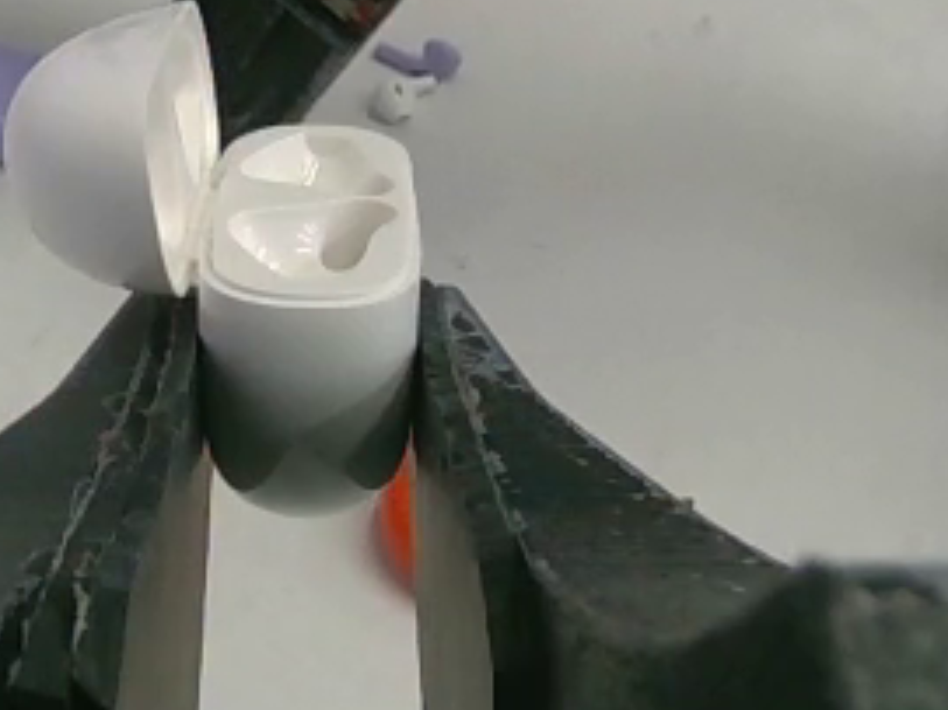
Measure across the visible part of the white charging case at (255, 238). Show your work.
Real size ≈ 4.7 cm
Endpoints: (94, 33), (405, 429)
Size in the image = √((405 − 94)² + (429 − 33)²) = 504 px
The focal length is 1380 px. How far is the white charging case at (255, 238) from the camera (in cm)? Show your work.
Depth = focal length × real size ÷ size in the image = 1380 × 4.7 ÷ 504 = 12.9 cm
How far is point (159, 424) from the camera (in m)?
0.102
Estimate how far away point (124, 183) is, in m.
0.121
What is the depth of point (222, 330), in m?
0.122
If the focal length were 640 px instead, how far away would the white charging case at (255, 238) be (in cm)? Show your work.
Depth = focal length × real size ÷ size in the image = 640 × 4.7 ÷ 504 = 6.0 cm
